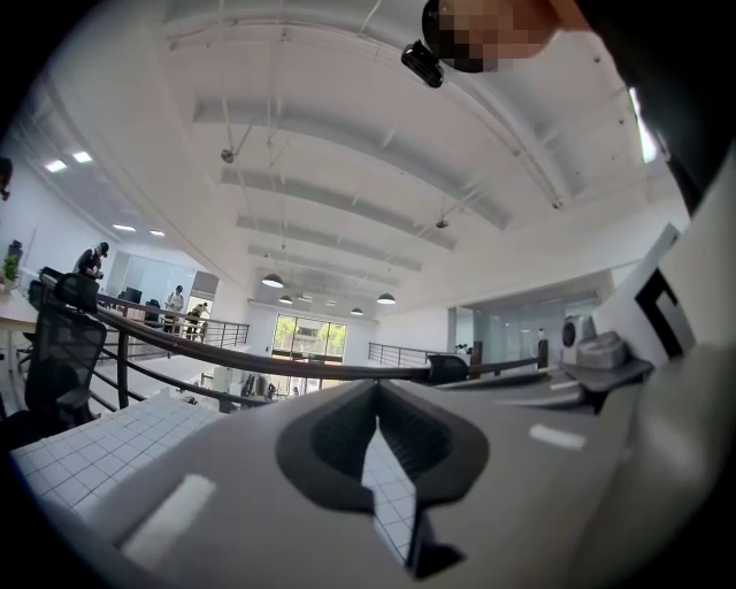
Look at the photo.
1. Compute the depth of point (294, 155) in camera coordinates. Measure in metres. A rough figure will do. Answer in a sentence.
It's about 2.2 m away.
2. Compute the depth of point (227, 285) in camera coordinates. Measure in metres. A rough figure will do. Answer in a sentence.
It's about 4.3 m away.
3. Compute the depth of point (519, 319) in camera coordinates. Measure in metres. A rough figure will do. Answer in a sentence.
It's about 3.9 m away.
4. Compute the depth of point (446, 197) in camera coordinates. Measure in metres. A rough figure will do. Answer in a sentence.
It's about 2.7 m away.
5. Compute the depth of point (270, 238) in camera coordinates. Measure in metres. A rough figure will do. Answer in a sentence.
It's about 4.3 m away.
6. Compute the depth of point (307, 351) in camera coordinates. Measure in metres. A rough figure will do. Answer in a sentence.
It's about 5.7 m away.
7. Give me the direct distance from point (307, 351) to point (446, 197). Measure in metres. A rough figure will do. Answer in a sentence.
That's roughly 6.0 m.
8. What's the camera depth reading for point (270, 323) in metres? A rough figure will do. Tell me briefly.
About 5.6 m from the camera.
